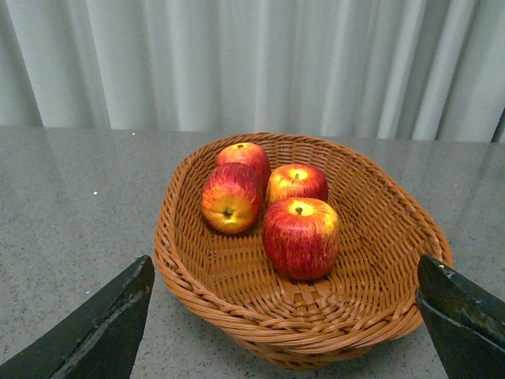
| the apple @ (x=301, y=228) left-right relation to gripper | right |
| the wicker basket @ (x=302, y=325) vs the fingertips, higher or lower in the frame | lower |
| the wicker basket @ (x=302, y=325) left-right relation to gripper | right |
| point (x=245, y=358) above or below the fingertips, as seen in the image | below |
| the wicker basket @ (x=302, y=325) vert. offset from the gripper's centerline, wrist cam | down by 84 mm |
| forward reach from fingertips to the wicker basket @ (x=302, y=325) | 39 mm |
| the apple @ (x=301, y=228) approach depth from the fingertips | 131 mm |
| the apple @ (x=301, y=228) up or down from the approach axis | down |
